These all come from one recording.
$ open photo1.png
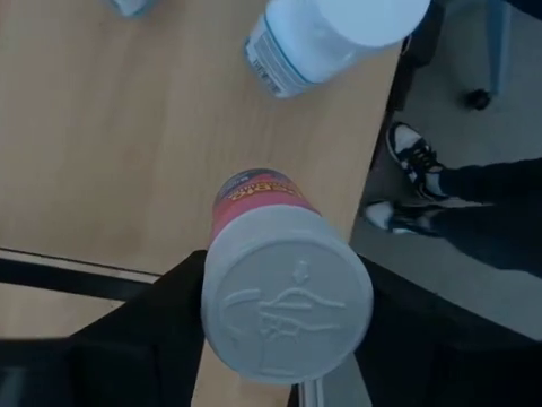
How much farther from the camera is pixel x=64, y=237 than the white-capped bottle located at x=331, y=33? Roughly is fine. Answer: Depth difference is 7 centimetres.
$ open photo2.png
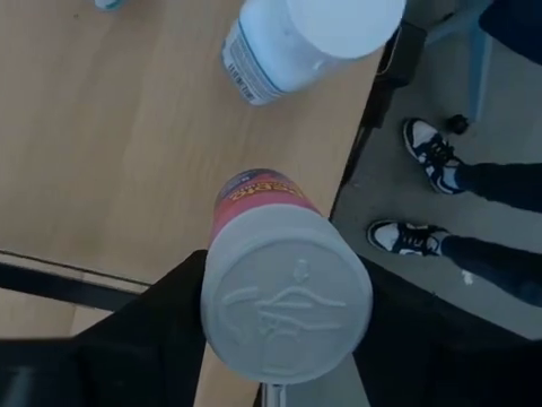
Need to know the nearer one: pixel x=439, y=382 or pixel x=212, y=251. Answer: Pretty sure it's pixel x=439, y=382.
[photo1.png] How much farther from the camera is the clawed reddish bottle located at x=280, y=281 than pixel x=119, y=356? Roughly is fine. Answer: 3 centimetres behind.
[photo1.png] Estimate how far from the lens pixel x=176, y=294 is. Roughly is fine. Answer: That's 7 centimetres.
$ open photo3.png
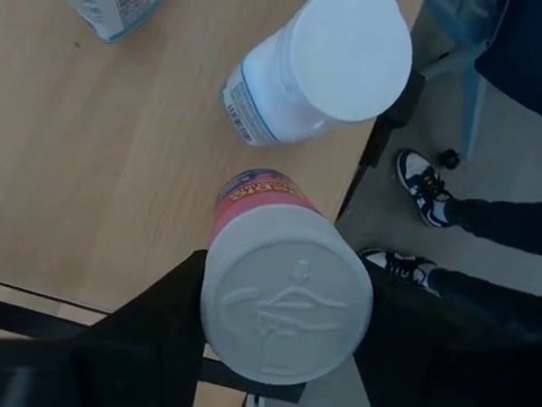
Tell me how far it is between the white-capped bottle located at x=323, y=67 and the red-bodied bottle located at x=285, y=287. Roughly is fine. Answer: About 7 centimetres apart.
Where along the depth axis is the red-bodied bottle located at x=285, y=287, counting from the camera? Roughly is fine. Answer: Its depth is about 8 centimetres.
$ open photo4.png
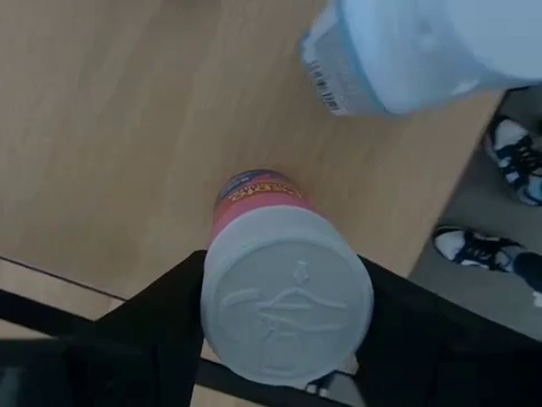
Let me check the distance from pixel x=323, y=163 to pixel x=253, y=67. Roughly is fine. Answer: Looks like 5 centimetres.
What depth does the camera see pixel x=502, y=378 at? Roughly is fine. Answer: Pixel x=502, y=378 sits about 5 centimetres away.
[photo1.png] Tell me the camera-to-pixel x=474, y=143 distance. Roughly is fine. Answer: That's 125 centimetres.
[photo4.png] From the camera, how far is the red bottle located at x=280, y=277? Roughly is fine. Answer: Its depth is about 8 centimetres.
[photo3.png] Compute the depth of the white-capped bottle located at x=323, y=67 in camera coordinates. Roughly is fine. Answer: Estimated at 11 centimetres.
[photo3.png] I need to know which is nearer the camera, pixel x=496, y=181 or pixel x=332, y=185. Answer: Pixel x=332, y=185 is nearer.
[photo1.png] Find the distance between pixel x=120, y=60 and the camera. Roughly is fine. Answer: Estimated at 17 centimetres.
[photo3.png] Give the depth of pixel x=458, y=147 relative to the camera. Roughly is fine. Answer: Pixel x=458, y=147 sits about 128 centimetres away.
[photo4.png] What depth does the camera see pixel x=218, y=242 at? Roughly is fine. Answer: Roughly 9 centimetres from the viewpoint.
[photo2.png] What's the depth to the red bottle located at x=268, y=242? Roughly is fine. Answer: The depth is 8 centimetres.
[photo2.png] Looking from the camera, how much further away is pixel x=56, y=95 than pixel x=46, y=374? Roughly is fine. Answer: That's about 13 centimetres.
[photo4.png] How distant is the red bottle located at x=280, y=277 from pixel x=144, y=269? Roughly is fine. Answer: It's about 10 centimetres.
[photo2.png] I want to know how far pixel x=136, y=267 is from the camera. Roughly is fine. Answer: Roughly 19 centimetres from the viewpoint.
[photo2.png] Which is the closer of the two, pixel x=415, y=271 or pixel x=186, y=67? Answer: Going with pixel x=186, y=67.
